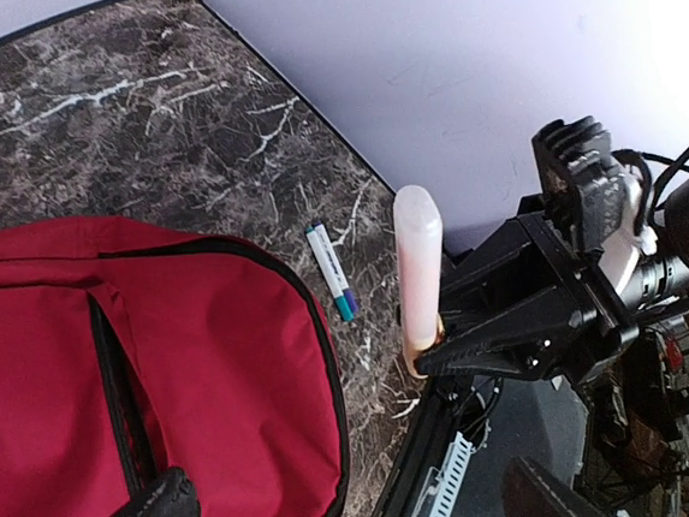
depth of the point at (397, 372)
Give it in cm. Somewhere near 51.7 centimeters.
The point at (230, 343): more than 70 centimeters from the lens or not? no
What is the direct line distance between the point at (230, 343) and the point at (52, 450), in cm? approx 17.8 centimeters
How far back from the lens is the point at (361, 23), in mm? Close to 574 millimeters.
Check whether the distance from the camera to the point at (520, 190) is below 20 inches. no
